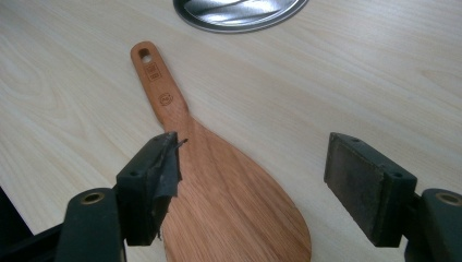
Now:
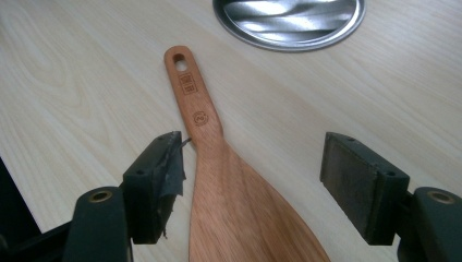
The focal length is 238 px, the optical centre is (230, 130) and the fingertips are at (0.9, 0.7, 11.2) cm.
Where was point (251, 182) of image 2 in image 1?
[216, 147]
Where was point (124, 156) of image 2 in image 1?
[99, 144]
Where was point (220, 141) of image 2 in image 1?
[185, 116]
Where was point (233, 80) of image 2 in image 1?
[196, 64]
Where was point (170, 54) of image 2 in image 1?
[136, 49]
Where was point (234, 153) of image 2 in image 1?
[199, 124]
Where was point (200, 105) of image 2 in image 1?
[165, 88]
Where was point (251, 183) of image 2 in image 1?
[216, 148]
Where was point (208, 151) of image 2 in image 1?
[174, 125]
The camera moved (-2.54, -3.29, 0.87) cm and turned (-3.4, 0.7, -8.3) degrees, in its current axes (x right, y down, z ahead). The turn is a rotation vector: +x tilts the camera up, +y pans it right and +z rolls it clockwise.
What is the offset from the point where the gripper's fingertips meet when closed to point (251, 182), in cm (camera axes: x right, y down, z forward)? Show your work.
In image 1: (216, 147)
Lens distortion: small
Without the rotation = (216, 147) rotated by (3.4, -0.7, 8.3) degrees = (212, 131)
Shift in y = 131 - 182 = -51 px
Pixels from centre = 131 - 130 = 1 px
Depth = (focal length · move down - pixels from centre · move ahead) / shift = (238 · (-3.29) - 1 · 0.87) / (-51) = (-783.02 - 0.87) / (-51) = -783.89 / (-51) = 15.4 cm
Right of the camera = (x - centre x) · depth / focal length = (251 - 230) · 15.4 / 238 = 1.4 cm
Down from the camera = (y - centre y) · depth / focal length = (182 - 130) · 15.4 / 238 = 3.4 cm
From the fingertips = (right, down, depth) - fingertips = (1.4, 3.4, 15.4) - (0.9, 0.7, 11.2) = (0.5, 2.7, 4.2) cm
Would the fingertips close on that exact spot? no
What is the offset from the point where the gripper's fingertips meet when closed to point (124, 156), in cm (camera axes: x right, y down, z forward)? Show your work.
In image 1: (99, 144)
Lens distortion: small
Without the rotation = (99, 144) rotated by (3.4, -0.7, 8.3) degrees = (95, 111)
Shift in y = 111 - 156 = -45 px
Pixels from centre = 111 - 130 = -19 px
Depth = (focal length · move down - pixels from centre · move ahead) / shift = (238 · (-3.29) - (-19) · 0.87) / (-45) = (-783.02 - (-16.53)) / (-45) = -766.49 / (-45) = 17.0 cm
Right of the camera = (x - centre x) · depth / focal length = (124 - 230) · 17.0 / 238 = -7.6 cm
Down from the camera = (y - centre y) · depth / focal length = (156 - 130) · 17.0 / 238 = 1.9 cm
From the fingertips = (right, down, depth) - fingertips = (-7.6, 1.9, 17.0) - (0.9, 0.7, 11.2) = (-8.5, 1.2, 5.8) cm
Would the fingertips close on that exact spot? no
